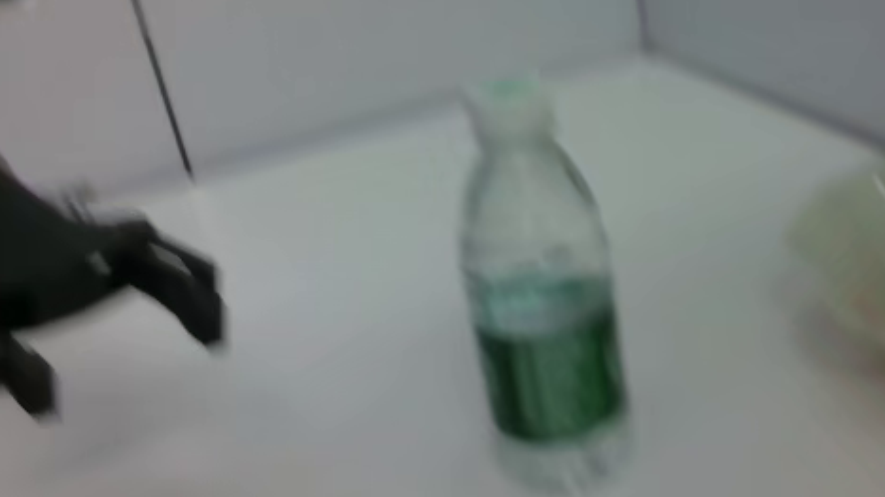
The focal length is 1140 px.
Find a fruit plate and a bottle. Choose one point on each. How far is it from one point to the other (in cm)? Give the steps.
Fruit plate: at (861, 233), depth ≈ 57.4 cm
Bottle: at (536, 256), depth ≈ 43.4 cm
Difference in the image plane ≈ 16.1 cm
Depth difference = 57.4 - 43.4 = 14.0 cm
Straight-line distance = √(difference in the image plane² + depth difference²) = √(16.1² + 14.0²) = 21.3 cm
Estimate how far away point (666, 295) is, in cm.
61.7
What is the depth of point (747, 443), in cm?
49.0
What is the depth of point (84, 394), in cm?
61.3
